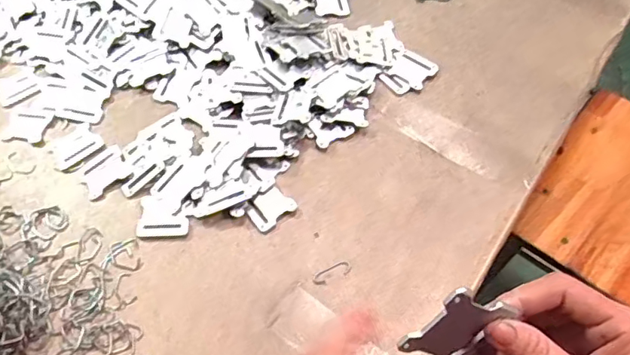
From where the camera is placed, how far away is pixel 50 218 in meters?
0.522

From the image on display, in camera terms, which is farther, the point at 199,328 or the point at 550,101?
the point at 550,101

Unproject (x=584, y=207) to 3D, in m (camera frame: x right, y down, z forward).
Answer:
(0.354, 0.040, 0.705)

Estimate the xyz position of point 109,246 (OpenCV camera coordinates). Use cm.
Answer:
(-20.2, 6.7, 50.5)

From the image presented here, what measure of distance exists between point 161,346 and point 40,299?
0.124m

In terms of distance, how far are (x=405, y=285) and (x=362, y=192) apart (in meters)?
0.104

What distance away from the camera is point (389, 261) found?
19.54 inches

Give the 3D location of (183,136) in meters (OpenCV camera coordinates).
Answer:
(-0.143, -0.045, 0.561)

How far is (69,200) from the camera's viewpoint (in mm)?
532

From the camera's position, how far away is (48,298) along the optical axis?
474 millimetres

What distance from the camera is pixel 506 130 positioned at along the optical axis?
564 millimetres

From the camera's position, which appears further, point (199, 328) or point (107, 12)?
point (107, 12)

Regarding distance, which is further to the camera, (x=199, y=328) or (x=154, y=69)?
(x=154, y=69)

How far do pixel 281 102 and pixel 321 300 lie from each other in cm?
21.7

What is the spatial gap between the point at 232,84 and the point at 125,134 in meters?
0.131

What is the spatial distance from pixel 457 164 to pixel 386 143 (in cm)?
7.5

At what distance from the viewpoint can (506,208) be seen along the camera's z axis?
20.37 inches

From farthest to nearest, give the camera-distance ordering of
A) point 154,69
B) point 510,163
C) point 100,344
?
1. point 154,69
2. point 510,163
3. point 100,344

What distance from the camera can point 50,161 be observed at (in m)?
0.557

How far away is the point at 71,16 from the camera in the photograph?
0.635 m

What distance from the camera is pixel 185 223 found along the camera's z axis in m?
0.511

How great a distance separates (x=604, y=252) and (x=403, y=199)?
1.038 feet

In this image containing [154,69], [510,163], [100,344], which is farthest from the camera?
[154,69]
